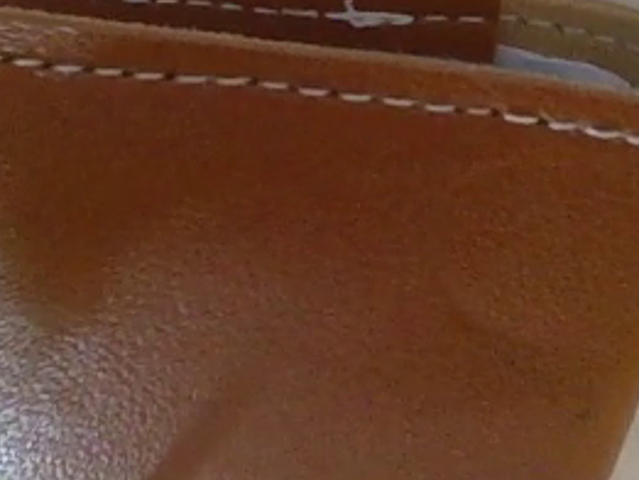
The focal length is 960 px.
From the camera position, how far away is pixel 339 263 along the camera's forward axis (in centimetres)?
7.8

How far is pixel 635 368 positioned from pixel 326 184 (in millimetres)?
32

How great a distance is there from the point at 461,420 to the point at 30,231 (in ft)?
0.133

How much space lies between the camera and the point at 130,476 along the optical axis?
9.3cm

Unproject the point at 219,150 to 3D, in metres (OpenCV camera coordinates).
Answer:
(-0.008, -0.007, 0.073)

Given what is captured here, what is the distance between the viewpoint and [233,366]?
85 mm

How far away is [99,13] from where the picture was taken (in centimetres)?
8.3

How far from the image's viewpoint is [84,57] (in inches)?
2.76

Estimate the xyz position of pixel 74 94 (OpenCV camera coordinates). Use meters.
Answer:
(-0.018, -0.011, 0.072)

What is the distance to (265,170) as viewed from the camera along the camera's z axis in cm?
7.4

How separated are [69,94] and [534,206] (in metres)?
0.036

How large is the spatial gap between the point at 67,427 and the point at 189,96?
0.037 meters

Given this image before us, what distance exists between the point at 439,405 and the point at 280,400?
1.4cm

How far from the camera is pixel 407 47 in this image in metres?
0.084

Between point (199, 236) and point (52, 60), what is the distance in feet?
0.059

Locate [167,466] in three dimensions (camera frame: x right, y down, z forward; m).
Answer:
(-0.014, 0.021, 0.092)

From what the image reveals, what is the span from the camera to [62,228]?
0.078 metres

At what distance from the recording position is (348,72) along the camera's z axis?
6.9 centimetres
